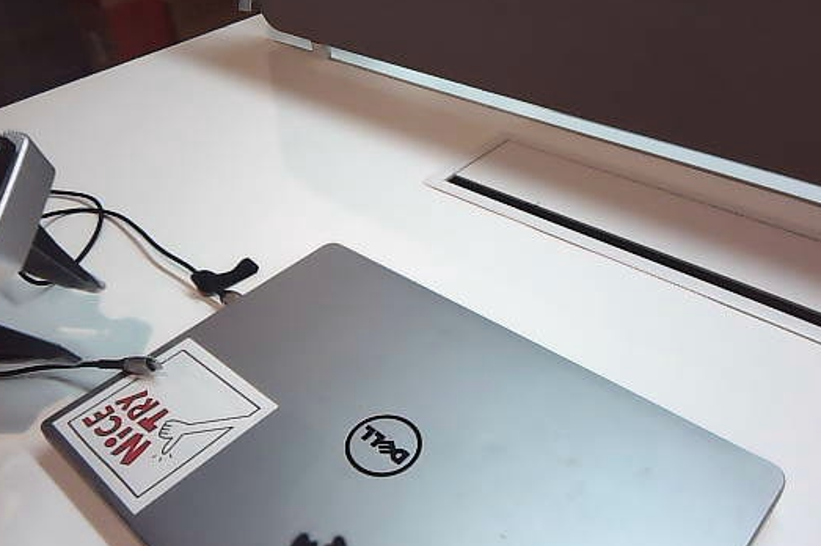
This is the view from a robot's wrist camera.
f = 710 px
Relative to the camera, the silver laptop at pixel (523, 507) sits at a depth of 33.7 cm.
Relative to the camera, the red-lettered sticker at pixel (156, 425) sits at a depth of 39.3 cm.
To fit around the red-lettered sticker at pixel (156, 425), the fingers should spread 8.9 cm.
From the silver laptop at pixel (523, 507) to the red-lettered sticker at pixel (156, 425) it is 20.2 cm.
